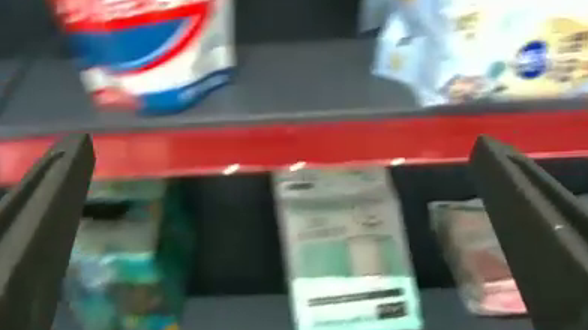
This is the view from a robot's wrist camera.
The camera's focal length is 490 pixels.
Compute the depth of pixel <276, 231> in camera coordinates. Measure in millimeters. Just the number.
817
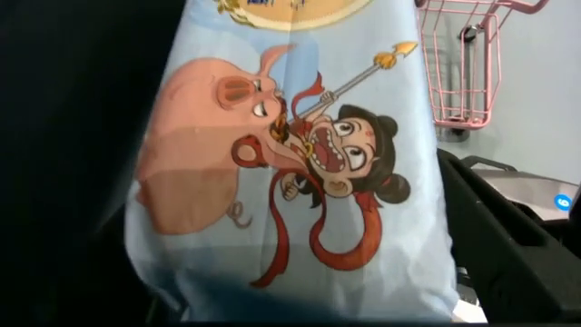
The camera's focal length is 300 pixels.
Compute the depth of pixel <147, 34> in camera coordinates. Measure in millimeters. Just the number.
234
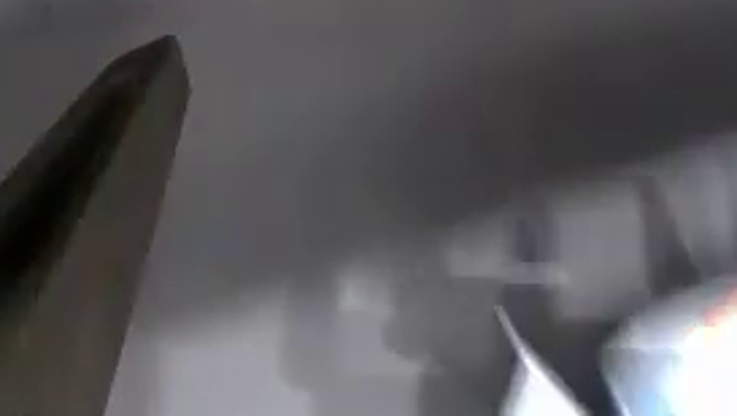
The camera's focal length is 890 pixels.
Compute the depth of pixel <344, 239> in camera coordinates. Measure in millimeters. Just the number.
322
